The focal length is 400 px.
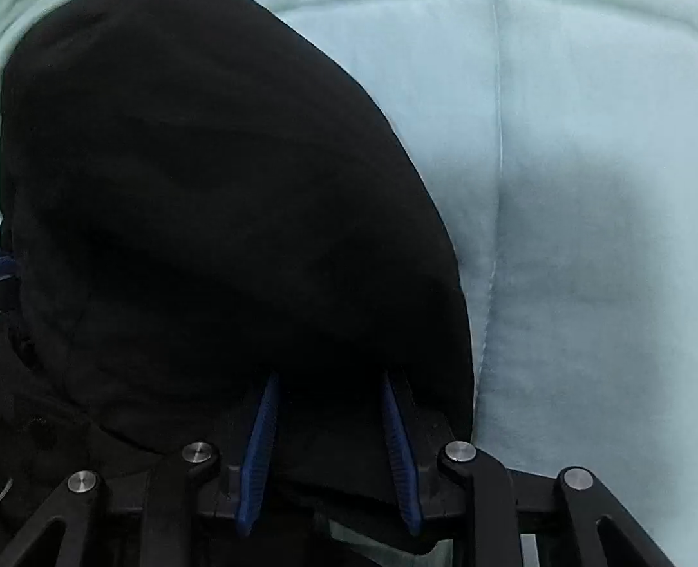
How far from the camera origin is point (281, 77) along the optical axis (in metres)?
0.10

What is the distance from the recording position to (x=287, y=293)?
4.00 inches

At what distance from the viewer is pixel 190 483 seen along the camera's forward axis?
0.07m

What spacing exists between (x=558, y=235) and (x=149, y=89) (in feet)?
0.41

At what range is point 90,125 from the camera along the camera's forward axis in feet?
0.31

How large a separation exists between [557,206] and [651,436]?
0.07 metres

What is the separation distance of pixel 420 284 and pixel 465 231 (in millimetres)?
28

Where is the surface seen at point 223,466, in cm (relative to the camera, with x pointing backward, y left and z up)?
(-7.2, 2.5, -3.8)

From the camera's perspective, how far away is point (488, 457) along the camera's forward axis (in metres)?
0.07

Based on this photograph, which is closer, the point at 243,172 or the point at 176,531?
the point at 176,531

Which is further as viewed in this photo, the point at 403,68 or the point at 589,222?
the point at 403,68

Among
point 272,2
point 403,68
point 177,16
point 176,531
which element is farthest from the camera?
point 272,2

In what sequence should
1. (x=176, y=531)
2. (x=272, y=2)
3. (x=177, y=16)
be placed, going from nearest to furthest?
1. (x=176, y=531)
2. (x=177, y=16)
3. (x=272, y=2)

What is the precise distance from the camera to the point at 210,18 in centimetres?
9.2

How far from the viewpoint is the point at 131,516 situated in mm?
61

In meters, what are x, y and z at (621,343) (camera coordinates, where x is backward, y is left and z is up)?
(-0.092, -0.077, -0.017)

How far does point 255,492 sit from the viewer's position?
0.234 ft

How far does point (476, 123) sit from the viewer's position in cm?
11.9

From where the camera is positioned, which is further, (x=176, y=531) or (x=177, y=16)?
(x=177, y=16)

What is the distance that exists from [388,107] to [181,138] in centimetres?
7.4

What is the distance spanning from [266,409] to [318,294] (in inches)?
1.27

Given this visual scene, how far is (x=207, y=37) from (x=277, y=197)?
0.179ft

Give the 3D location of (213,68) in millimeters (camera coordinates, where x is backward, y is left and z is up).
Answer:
(-92, 37, 59)
